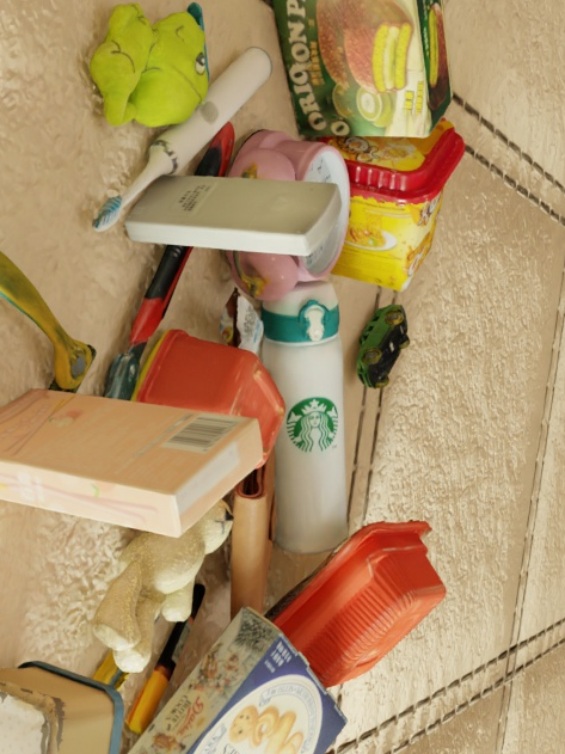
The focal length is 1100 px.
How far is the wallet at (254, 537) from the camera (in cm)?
84.6
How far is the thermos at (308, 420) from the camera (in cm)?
89.5
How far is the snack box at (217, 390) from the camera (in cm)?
75.5
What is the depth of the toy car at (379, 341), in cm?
105.4
